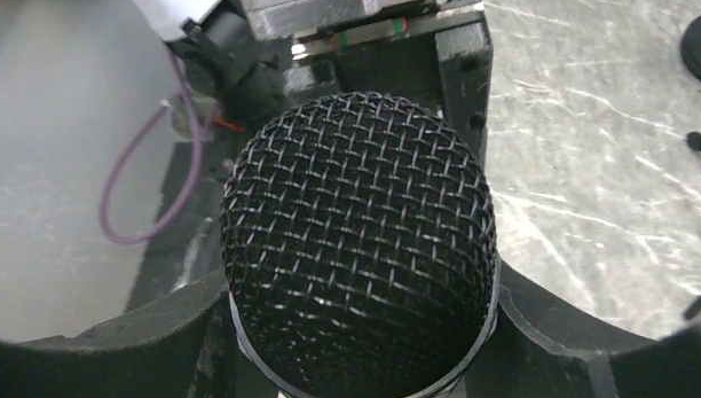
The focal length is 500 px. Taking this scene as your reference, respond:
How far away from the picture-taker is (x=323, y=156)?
3.27 inches

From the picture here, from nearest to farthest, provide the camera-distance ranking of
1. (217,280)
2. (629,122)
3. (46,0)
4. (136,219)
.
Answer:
1. (217,280)
2. (629,122)
3. (136,219)
4. (46,0)

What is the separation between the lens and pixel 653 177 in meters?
0.446

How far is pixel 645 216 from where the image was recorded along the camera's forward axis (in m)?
0.431

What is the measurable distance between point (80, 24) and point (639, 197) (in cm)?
75.7

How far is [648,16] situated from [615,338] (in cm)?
59.6

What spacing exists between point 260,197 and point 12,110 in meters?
0.734

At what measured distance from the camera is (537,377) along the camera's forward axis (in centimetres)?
6.0

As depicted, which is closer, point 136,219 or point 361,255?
point 361,255

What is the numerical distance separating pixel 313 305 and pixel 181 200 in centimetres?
47.3

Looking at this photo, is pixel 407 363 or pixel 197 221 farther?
pixel 197 221

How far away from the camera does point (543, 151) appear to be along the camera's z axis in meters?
0.483

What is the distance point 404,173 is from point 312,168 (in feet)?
0.051

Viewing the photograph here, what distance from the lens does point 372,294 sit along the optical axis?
7.9cm

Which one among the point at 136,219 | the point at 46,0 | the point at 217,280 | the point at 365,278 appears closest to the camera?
the point at 365,278

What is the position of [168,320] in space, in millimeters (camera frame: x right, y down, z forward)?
(-29, 19, 83)

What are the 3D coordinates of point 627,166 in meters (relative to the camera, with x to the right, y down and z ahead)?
(0.267, -0.031, 0.456)

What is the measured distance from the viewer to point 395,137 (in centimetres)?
8.3

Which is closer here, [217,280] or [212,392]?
[212,392]

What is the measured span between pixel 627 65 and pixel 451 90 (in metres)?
0.411

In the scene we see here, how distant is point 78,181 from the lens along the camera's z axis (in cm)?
59.1

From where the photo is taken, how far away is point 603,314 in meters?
0.404

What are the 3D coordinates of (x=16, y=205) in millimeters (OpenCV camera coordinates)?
(-378, 7, 596)
